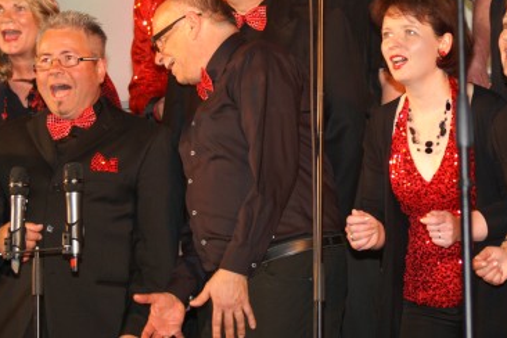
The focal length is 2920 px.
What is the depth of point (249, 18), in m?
7.800
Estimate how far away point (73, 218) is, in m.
6.726
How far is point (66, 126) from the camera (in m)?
6.702
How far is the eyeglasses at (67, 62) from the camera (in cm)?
695.0
